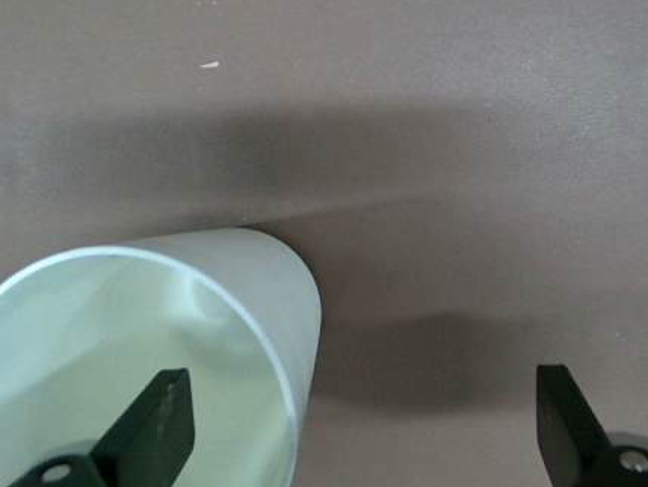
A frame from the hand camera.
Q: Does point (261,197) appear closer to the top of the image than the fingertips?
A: Yes.
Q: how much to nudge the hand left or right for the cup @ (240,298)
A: Looks like 2.3 cm left.
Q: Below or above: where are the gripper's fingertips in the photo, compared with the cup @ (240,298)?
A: The gripper's fingertips appear below the cup @ (240,298) in the photo.
